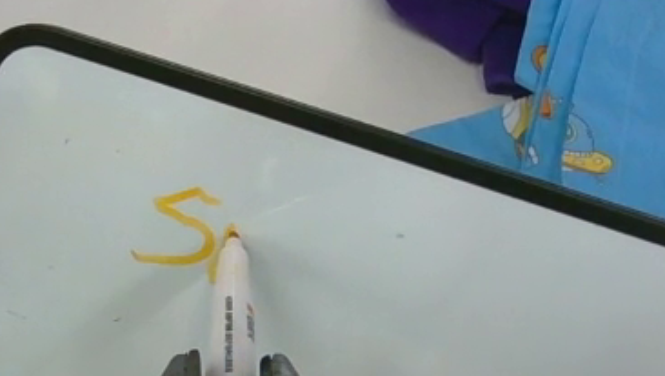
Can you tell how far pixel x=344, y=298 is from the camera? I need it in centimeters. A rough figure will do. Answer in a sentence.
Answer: From the viewpoint of this photo, pixel x=344, y=298 is 20 centimeters away.
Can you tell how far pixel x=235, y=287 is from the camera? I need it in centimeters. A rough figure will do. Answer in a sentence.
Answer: From the viewpoint of this photo, pixel x=235, y=287 is 17 centimeters away.
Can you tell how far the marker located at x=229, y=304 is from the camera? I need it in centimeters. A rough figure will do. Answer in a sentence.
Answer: From the viewpoint of this photo, the marker located at x=229, y=304 is 16 centimeters away.
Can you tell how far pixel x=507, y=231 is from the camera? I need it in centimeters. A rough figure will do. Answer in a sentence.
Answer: From the viewpoint of this photo, pixel x=507, y=231 is 19 centimeters away.
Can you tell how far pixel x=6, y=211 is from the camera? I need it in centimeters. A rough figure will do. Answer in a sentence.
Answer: From the viewpoint of this photo, pixel x=6, y=211 is 22 centimeters away.
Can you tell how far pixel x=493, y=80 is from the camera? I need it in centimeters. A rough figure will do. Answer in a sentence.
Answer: From the viewpoint of this photo, pixel x=493, y=80 is 48 centimeters away.
